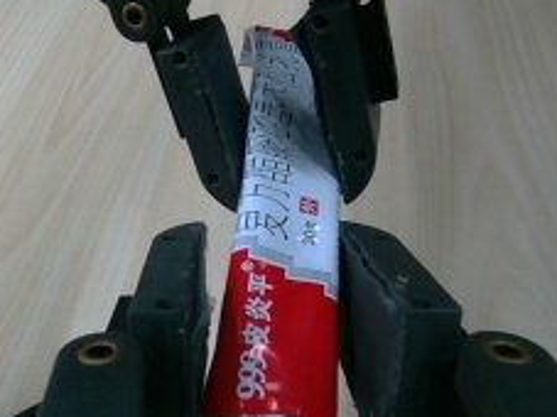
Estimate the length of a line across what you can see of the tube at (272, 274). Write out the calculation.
Real span: about 1.7 cm
Edge pixels: (229, 274), (337, 276)
Span in pixels = sqrt((337 - 229)^2 + (276 - 274)^2) = 108 px
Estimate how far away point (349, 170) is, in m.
0.113
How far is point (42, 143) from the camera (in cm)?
25.3
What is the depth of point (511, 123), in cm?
18.6
